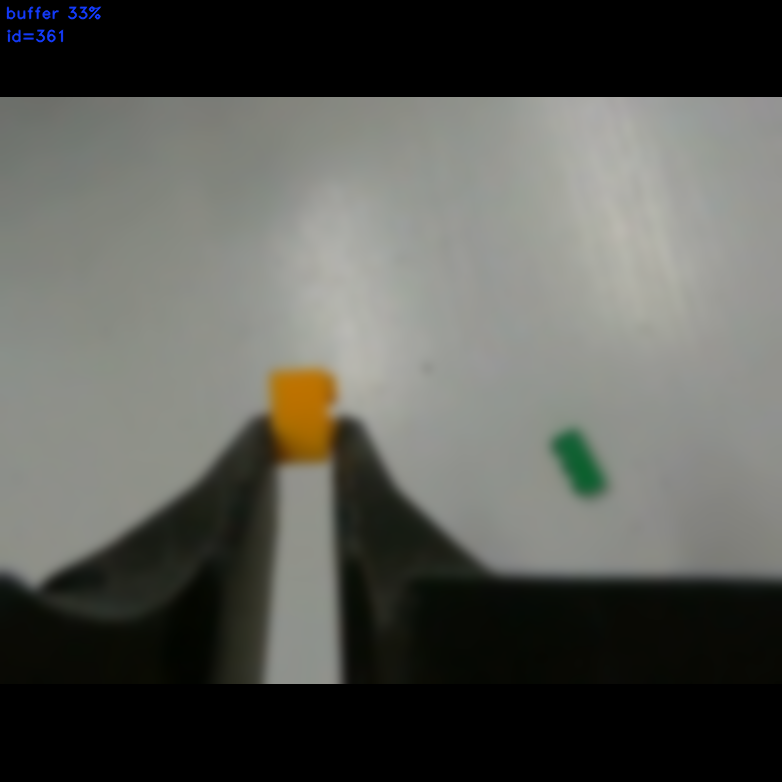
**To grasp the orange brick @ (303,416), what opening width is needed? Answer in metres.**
0.011 m

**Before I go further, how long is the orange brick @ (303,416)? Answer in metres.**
0.016 m

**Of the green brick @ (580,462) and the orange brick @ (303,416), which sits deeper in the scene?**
The green brick

